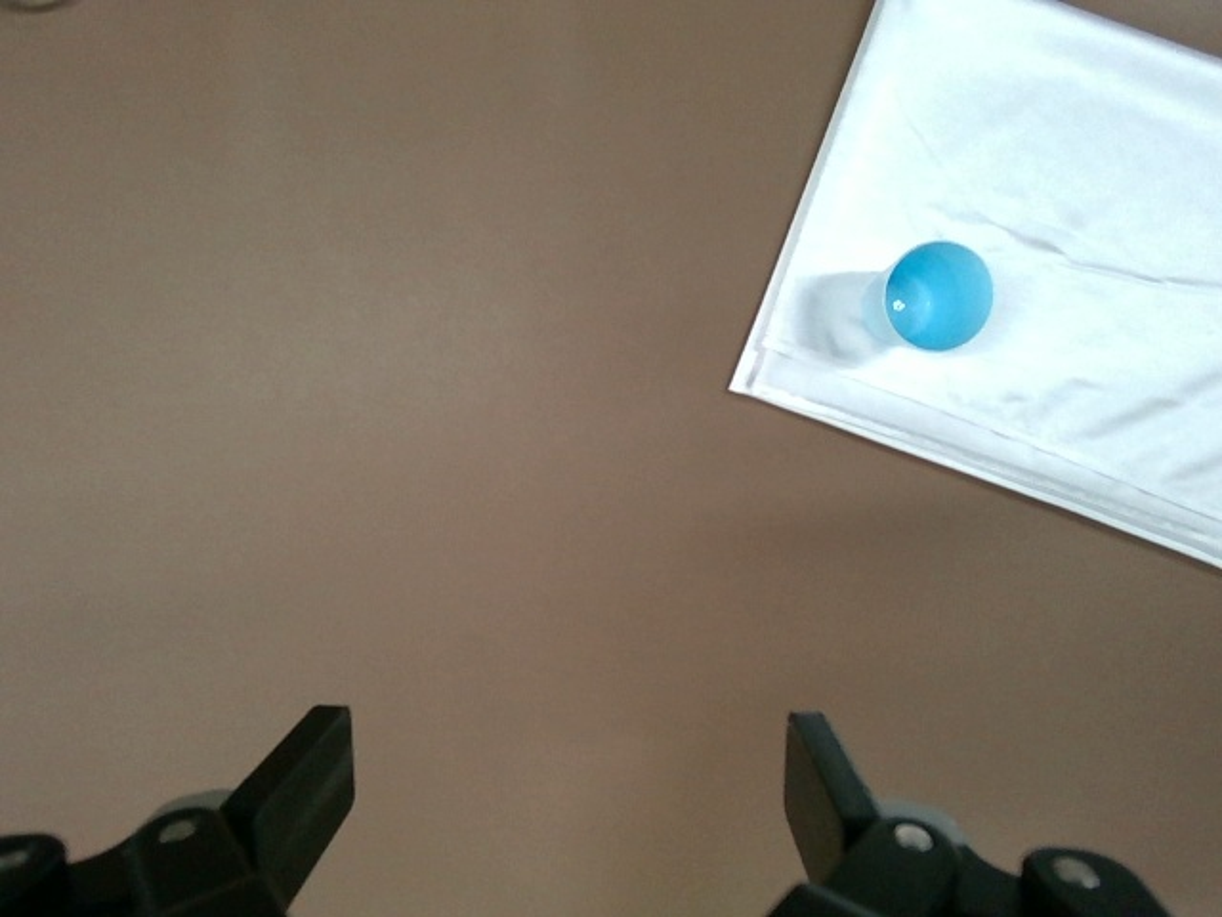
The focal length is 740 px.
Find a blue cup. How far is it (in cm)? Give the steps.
Location: (938, 295)
Opposite edges: (938, 241), (938, 350)
Span in pixels = 350 - 241 = 109 px
True span ≈ 7.6 cm
Distance from the camera = focal length · true span / span in pixels = 740 · 7.6 / 109 = 51.6 cm
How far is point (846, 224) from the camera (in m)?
0.58
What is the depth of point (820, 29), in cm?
56.4
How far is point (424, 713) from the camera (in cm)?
64.0
